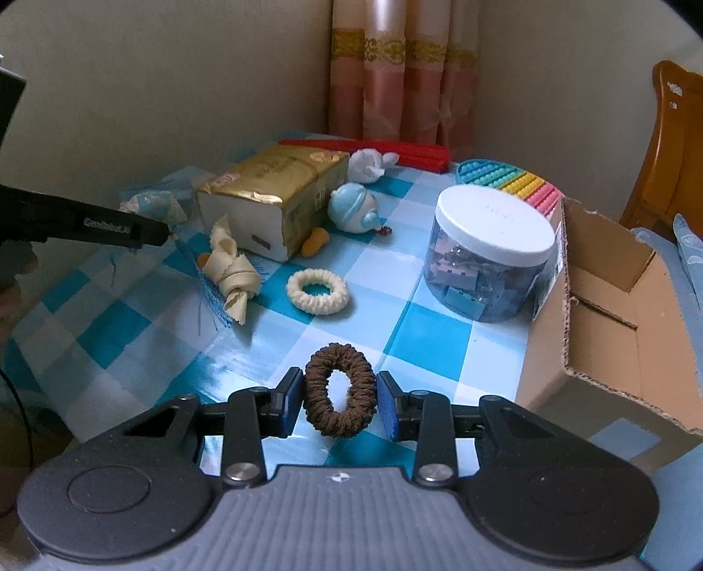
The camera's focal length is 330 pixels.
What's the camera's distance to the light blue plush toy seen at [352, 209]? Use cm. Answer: Close to 29.1 centimeters.
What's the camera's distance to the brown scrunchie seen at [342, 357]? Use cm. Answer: Close to 15.3 centimeters.
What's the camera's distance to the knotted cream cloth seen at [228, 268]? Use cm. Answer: Close to 21.7 centimeters.
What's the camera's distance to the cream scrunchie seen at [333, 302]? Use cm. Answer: Close to 23.7 centimeters.
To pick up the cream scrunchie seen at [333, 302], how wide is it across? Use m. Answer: My estimate is 0.047 meters.
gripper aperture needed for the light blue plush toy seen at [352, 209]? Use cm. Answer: Best guess: 4.8 centimeters.
